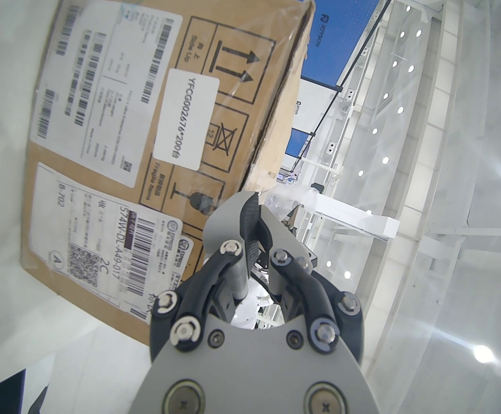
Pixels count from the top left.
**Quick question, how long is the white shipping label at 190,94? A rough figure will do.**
5 cm

